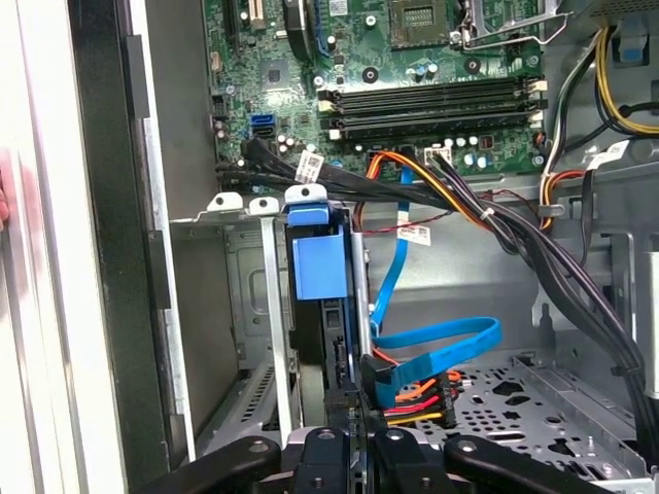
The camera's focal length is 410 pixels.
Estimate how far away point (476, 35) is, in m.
0.294
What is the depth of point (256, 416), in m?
0.230
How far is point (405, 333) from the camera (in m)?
0.221
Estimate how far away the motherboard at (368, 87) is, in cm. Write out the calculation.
Actual size ≈ 24.1 cm
Edge pixels: (210, 87), (545, 87)
Size in the image = 545 - 210 = 335 px
Distance = focal length · actual size / size in the image = 410 · 24.1 / 335 = 29.5 cm
